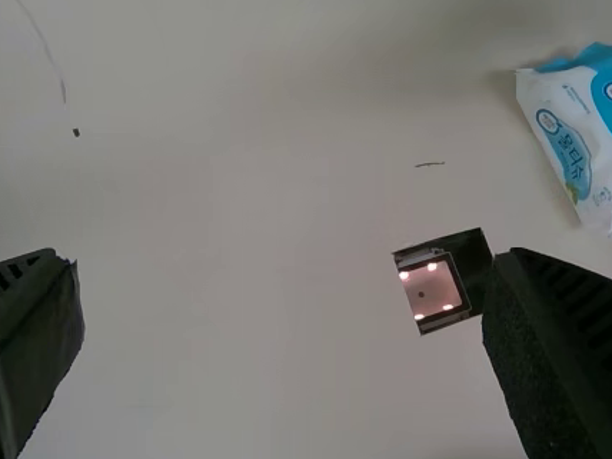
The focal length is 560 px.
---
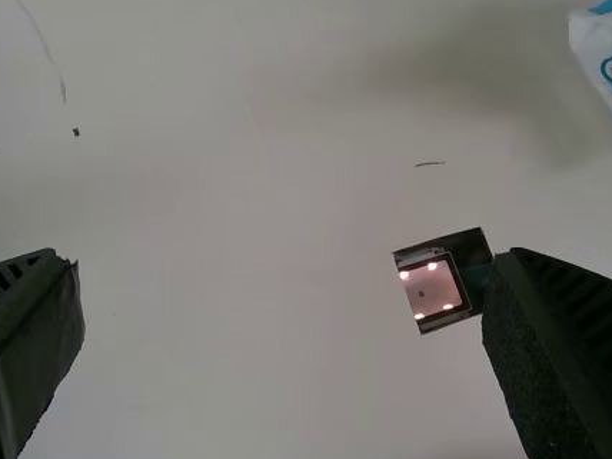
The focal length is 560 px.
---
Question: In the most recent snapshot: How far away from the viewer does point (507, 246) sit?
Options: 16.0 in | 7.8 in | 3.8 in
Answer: 16.0 in

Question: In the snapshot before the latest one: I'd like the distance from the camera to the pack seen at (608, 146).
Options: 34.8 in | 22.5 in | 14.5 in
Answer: 14.5 in

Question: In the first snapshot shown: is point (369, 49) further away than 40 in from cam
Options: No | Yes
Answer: No

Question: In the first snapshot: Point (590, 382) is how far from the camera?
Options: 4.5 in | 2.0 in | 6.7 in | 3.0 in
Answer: 3.0 in

